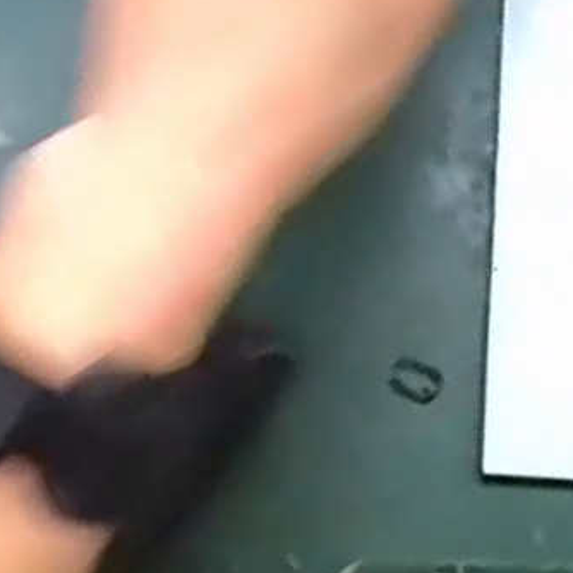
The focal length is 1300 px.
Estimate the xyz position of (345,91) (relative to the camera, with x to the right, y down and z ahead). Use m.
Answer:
(0.013, -0.042, 0.281)

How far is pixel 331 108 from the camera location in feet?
0.915

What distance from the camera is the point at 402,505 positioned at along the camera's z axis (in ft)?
1.172

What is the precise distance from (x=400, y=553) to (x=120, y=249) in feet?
0.443

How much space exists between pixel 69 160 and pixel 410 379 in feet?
0.426

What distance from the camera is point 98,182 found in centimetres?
27.5

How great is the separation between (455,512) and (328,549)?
36 millimetres

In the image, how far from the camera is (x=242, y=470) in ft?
1.182

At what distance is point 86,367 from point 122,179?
0.132ft

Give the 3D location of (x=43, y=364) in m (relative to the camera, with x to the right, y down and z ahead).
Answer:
(-0.049, 0.016, 0.264)

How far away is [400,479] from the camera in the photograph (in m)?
0.359

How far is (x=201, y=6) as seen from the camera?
10.98 inches

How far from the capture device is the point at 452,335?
365mm

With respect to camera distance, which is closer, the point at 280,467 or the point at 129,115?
the point at 129,115

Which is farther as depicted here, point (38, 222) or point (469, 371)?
point (469, 371)

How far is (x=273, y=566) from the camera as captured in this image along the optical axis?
14.06 inches

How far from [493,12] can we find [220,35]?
0.129m

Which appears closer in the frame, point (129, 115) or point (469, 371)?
point (129, 115)

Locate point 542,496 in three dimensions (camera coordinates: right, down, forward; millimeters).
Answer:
(71, 58, 355)

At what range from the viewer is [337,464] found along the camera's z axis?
36.0 cm
